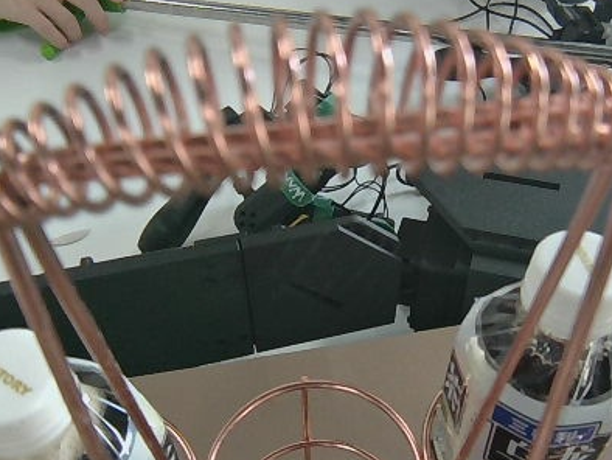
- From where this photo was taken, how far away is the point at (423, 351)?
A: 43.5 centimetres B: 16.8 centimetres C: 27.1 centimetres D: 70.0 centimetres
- A
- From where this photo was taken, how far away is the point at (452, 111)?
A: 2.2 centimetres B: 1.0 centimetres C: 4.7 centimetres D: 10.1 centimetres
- D
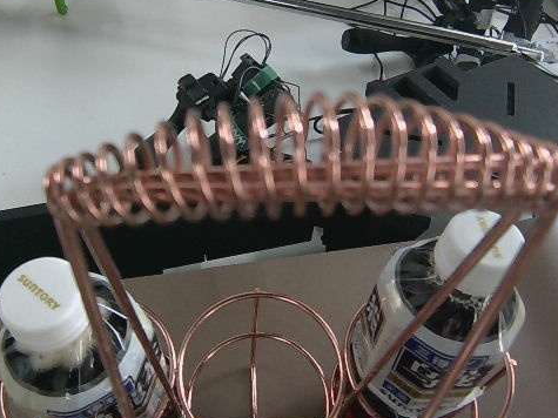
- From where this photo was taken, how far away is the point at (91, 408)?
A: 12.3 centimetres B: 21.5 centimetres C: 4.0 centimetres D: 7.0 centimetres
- B
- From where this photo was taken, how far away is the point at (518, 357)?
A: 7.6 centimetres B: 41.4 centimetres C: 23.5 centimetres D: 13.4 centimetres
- B
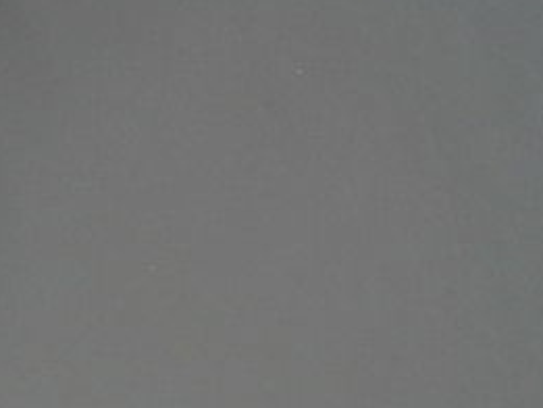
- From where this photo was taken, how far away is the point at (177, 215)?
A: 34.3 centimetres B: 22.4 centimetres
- A
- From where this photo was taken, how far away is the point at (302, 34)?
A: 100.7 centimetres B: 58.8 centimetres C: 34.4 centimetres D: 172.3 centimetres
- C
